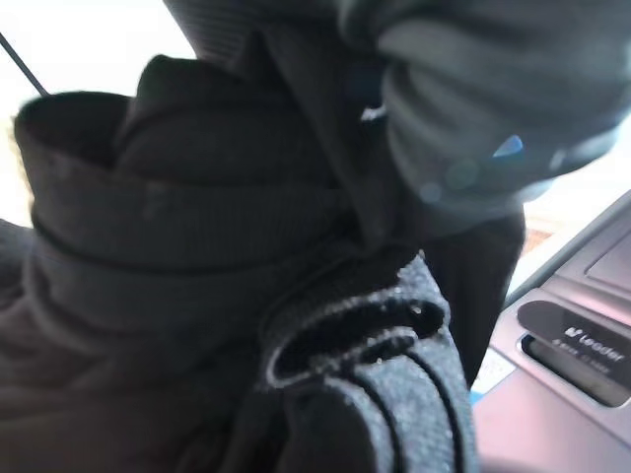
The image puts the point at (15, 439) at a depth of 0.087 meters.
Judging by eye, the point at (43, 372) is 0.092 meters from the camera.
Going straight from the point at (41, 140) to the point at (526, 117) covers 0.106 meters.
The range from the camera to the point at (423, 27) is 0.057 meters.
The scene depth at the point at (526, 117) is 0.064 meters.
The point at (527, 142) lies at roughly 0.068 meters from the camera.
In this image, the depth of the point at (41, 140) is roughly 0.070 meters.
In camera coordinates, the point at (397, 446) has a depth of 0.073 meters.
